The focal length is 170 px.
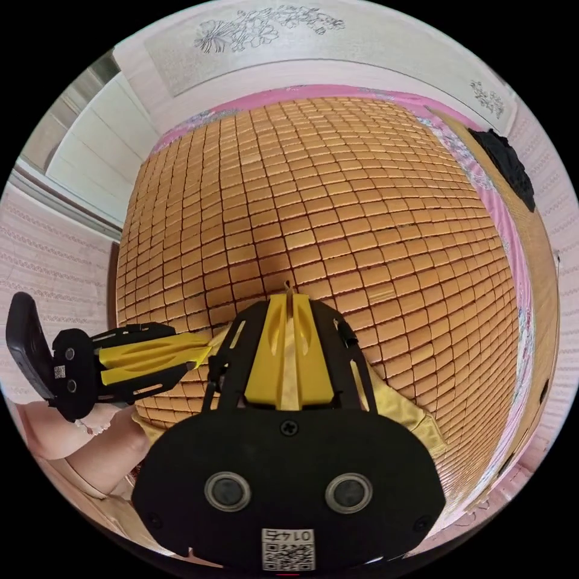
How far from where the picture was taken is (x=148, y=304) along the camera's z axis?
0.23 metres

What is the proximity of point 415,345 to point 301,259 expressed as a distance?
0.19m

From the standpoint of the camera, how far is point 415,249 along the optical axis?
20.5cm

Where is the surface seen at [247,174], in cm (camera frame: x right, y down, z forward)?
(-7.6, -21.7, 24.6)

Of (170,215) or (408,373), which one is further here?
(170,215)

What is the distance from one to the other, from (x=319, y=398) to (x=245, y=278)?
0.620ft

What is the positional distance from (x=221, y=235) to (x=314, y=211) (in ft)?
0.47

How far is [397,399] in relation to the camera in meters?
0.18

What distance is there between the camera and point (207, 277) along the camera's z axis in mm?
226

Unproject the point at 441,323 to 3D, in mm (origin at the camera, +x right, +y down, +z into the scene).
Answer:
(217, 37, 186)

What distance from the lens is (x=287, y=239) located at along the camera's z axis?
0.22 m

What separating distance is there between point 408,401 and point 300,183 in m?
0.36

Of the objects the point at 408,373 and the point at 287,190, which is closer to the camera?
the point at 408,373

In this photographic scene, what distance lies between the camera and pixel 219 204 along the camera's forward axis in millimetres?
243

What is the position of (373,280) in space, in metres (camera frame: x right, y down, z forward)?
(0.108, -0.023, 0.205)

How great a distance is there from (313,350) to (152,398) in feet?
1.10

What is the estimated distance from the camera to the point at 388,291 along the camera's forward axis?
201mm

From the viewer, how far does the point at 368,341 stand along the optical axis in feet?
0.64

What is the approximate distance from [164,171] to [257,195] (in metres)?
0.30

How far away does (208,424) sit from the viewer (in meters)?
0.04
